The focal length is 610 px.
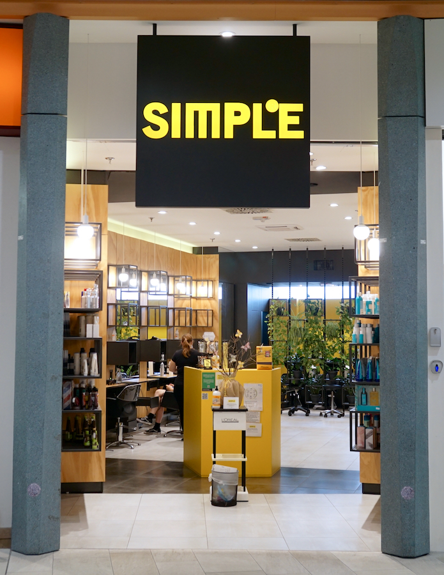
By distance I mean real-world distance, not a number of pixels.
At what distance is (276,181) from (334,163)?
2881 millimetres

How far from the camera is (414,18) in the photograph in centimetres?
457

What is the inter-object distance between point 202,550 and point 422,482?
170cm

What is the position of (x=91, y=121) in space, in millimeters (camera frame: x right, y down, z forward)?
(-1206, -1527, 5598)

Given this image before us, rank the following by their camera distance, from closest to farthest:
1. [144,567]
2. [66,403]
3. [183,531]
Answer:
[144,567] → [183,531] → [66,403]

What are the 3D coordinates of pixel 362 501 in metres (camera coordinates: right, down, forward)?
(1.38, 2.10, 5.96)

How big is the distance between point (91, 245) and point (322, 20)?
3.15 meters

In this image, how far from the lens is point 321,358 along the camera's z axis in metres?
12.8

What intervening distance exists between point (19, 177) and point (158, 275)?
24.6ft

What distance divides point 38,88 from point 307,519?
13.8ft

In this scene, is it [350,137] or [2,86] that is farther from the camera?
[350,137]

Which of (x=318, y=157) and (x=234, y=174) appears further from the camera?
(x=318, y=157)

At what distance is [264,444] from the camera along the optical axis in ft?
22.9

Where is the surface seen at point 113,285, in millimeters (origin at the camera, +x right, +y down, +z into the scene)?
(-1921, -40, 10750)

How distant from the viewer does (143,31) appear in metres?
5.34

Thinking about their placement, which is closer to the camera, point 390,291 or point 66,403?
point 390,291

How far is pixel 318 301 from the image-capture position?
46.9ft

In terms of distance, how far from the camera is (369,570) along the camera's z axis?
410 centimetres

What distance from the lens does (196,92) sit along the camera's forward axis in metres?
4.34

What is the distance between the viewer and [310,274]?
52.4ft

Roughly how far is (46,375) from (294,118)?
8.48ft

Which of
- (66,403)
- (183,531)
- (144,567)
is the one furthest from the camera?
(66,403)

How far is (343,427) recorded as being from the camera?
10.7 meters
